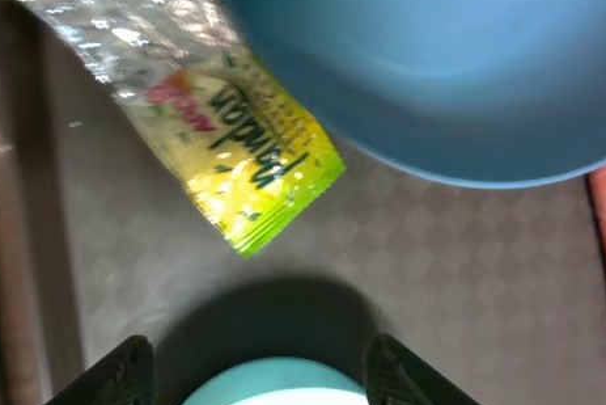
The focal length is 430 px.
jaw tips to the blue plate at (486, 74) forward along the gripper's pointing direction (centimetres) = 11.2
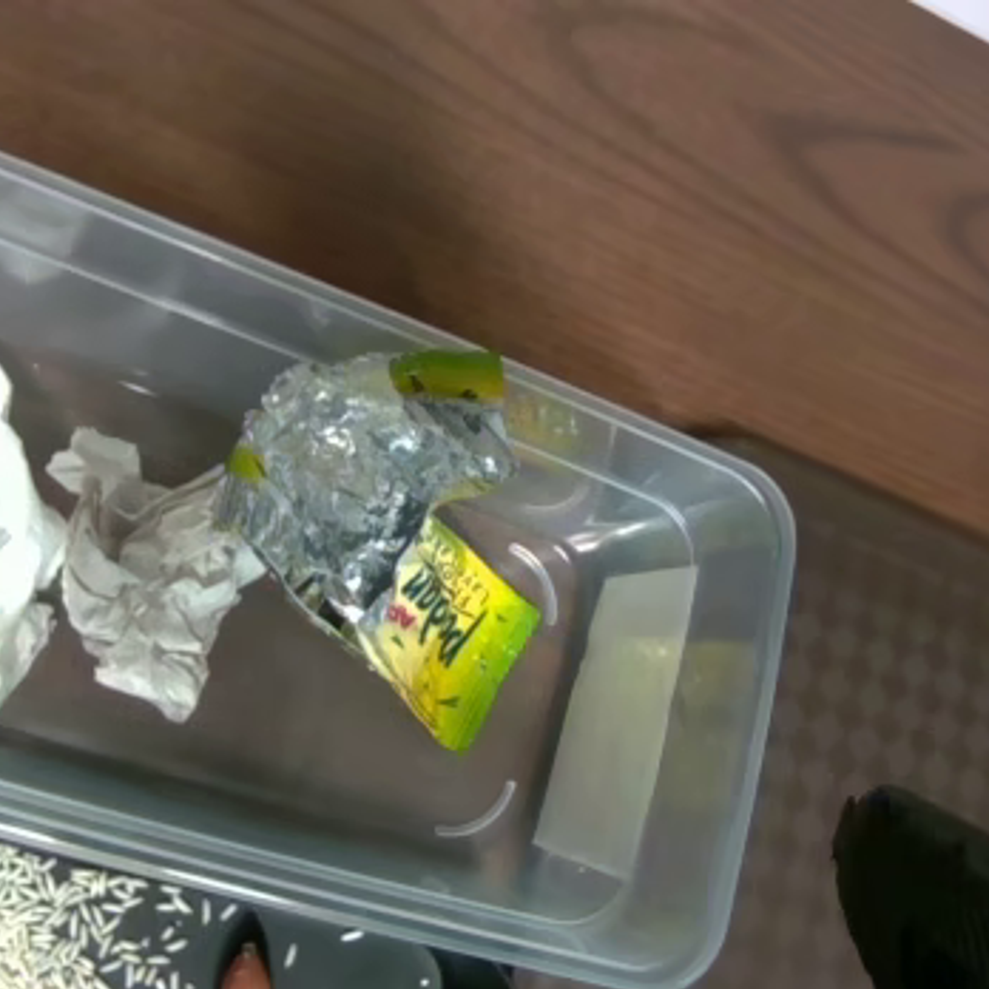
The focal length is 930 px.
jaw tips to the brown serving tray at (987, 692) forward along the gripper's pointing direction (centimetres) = 23.1
